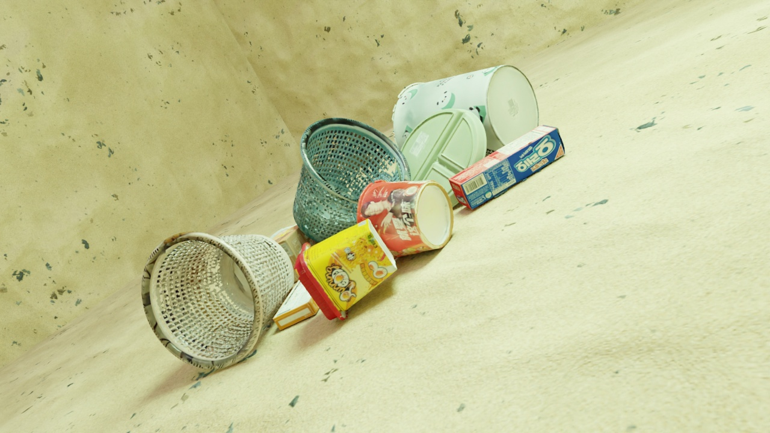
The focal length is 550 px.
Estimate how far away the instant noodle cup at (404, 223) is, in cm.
89.4
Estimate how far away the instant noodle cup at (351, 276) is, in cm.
82.6
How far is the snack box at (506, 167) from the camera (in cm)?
98.6
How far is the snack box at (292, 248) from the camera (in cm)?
116.7
